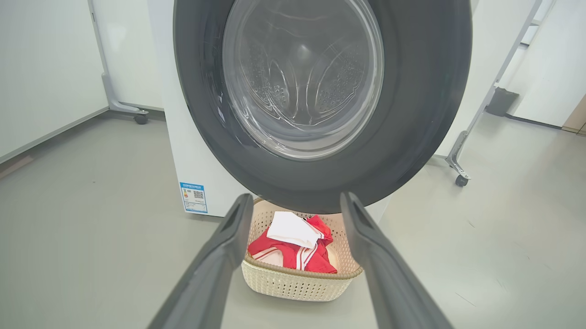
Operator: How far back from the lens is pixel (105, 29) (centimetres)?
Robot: approx. 87.5 centimetres
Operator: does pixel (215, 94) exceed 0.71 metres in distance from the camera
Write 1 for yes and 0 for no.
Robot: 0
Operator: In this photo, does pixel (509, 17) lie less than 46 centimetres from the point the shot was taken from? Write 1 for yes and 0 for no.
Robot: 0
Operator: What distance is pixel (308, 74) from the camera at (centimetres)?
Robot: approx. 49.9 centimetres
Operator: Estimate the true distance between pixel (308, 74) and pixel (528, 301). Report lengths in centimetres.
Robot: approx. 88.8 centimetres
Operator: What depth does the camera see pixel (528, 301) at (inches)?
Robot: approx. 24.0 inches
